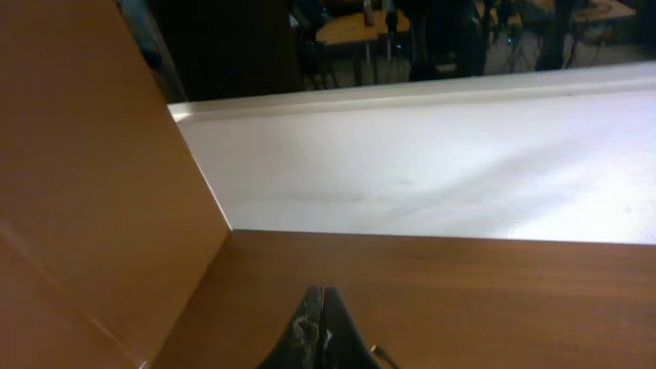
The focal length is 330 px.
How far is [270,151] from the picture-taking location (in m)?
0.80

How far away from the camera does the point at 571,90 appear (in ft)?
1.91

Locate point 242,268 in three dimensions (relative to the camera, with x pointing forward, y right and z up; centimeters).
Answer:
(87.5, -22.8, -21.8)

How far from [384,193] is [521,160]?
29.7 cm

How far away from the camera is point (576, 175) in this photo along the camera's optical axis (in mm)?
673

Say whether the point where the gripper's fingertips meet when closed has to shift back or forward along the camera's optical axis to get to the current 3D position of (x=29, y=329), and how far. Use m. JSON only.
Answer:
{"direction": "forward", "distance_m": 0.401}

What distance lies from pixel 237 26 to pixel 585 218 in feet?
2.92

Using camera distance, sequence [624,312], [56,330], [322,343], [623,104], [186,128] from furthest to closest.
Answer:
1. [186,128]
2. [624,312]
3. [623,104]
4. [56,330]
5. [322,343]

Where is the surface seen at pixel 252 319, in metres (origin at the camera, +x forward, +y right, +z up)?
(0.745, -0.171, -0.301)

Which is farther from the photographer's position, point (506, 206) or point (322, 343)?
point (506, 206)

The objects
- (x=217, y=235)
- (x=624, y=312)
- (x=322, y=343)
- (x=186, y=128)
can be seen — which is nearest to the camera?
(x=322, y=343)

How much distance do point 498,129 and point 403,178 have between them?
0.727 feet

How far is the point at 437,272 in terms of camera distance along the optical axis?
2.515 feet

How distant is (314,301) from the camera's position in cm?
8.3

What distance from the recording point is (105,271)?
2.007 ft

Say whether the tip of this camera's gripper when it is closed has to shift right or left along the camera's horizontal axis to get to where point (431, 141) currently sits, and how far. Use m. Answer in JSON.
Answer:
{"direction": "right", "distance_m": 0.215}

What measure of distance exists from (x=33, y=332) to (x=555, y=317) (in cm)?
89.8

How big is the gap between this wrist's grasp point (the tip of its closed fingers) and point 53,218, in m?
0.62

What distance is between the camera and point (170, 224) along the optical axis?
2.542 ft

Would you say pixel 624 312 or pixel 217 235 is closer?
pixel 624 312

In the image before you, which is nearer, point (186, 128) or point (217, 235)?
point (186, 128)

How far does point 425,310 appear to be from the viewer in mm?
696

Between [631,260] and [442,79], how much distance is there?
0.57 metres

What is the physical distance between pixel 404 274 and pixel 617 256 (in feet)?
1.52

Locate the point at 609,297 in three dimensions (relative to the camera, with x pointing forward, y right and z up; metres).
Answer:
(0.654, 0.557, -0.224)

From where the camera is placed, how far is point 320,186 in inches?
32.82

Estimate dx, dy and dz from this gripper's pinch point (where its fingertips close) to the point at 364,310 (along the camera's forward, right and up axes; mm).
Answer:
(624, 78, -236)
